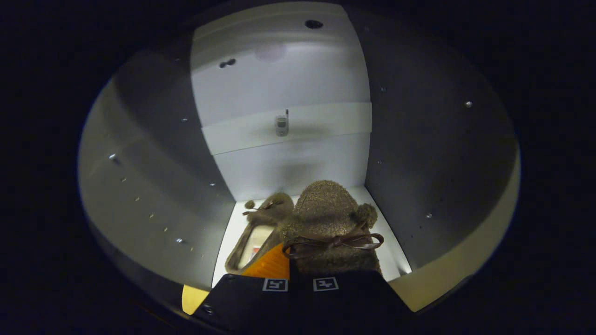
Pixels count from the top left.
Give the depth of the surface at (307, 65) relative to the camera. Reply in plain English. 20.4 cm or so.
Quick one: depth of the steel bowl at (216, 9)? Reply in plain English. I can't see the steel bowl here.
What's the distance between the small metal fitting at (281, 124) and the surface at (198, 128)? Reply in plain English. ~17.2 cm
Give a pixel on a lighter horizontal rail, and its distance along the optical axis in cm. (326, 121), 27.2 cm
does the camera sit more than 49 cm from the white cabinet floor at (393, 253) No.
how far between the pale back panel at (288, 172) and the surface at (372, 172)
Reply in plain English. Around 18.7 cm.
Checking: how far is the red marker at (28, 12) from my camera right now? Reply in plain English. The camera can't see the red marker from here.
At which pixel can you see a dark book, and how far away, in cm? I can't tell, because I don't see any dark book.
